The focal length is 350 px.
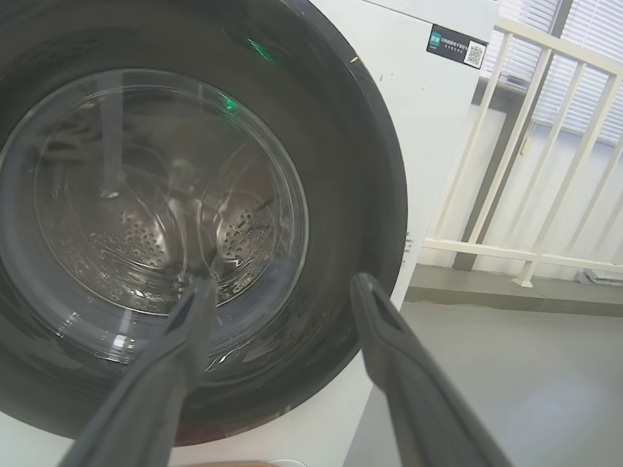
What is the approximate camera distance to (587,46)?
1.416 m

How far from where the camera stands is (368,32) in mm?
321

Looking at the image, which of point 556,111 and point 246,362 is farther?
point 556,111

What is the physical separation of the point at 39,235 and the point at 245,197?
0.218m

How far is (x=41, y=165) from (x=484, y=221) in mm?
1606

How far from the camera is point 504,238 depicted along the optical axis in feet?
5.419

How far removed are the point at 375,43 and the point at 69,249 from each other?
0.376 m

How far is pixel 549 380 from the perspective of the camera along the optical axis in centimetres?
110.8

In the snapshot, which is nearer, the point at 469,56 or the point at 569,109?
the point at 469,56

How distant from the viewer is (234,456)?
1.539 ft

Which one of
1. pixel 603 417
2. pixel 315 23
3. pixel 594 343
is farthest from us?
pixel 594 343

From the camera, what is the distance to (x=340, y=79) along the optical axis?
0.939 feet

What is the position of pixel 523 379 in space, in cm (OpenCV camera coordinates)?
(62.8, 43.6, 108.4)

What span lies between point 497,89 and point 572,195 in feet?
2.011

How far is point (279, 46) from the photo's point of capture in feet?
0.888

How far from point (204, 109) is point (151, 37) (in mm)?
71

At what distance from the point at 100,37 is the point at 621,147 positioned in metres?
1.961

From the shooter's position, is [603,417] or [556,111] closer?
[603,417]

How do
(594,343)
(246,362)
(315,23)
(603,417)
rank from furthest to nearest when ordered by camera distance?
1. (594,343)
2. (603,417)
3. (246,362)
4. (315,23)

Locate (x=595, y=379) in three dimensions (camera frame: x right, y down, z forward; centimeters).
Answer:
(90.6, 46.7, 116.6)

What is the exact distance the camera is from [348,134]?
0.310 m

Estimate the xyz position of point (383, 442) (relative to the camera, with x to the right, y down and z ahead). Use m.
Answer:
(0.146, 0.430, 0.734)

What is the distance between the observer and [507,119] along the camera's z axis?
1450 millimetres
